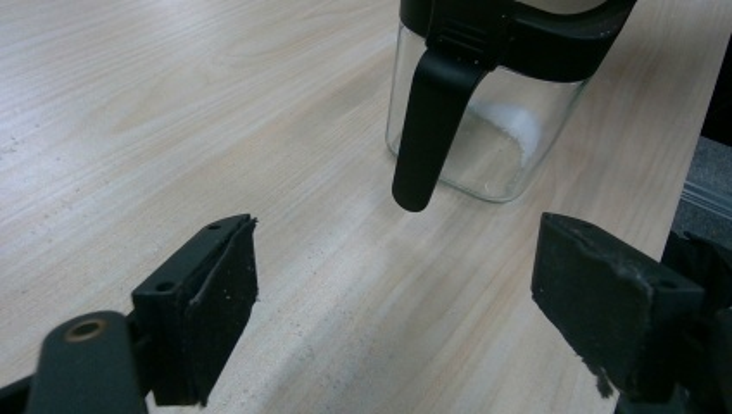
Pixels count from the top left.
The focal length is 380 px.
* **shallower of the little white powder near (508, 130) and the point at (221, 185):** The little white powder near (508, 130)
* **deeper of the point at (90, 106) and the point at (482, 269):** The point at (90, 106)
* **larger camera distance the point at (90, 250) or the point at (391, 154):** The point at (391, 154)
* **the point at (472, 123) camera distance:** 14.4 cm
* **the point at (487, 178) depth:** 16.2 cm
* **3D dist the point at (482, 269) to the little white powder near (508, 130):** 5.7 cm
